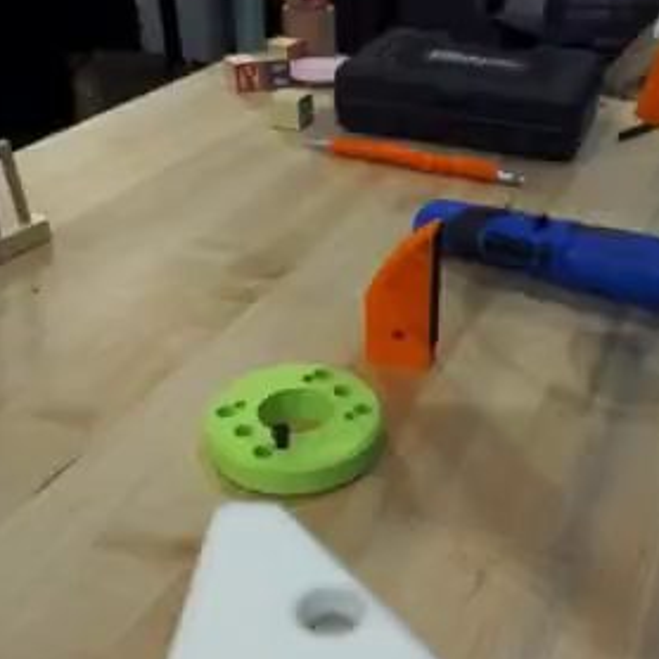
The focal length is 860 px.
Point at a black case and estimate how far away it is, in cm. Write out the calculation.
Location: (434, 91)
Edge pixels: (338, 76), (592, 108)
Apparent span = √((592 − 338)² + (108 − 76)²) = 256 px
Real span ≈ 23.5 cm
Distance from the camera = focal length × real span / apparent span = 860 × 23.5 / 256 = 78.9 cm
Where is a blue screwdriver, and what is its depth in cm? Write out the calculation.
Location: (634, 269)
Edge pixels: (566, 287), (582, 225)
Apparent span = √((582 − 566)² + (287 − 225)²) = 64 px
Real span ≈ 4.2 cm
Distance from the camera = focal length × real span / apparent span = 860 × 4.2 / 64 = 56.4 cm
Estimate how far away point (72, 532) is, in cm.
39.0
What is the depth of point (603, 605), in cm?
36.9
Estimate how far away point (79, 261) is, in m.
0.594
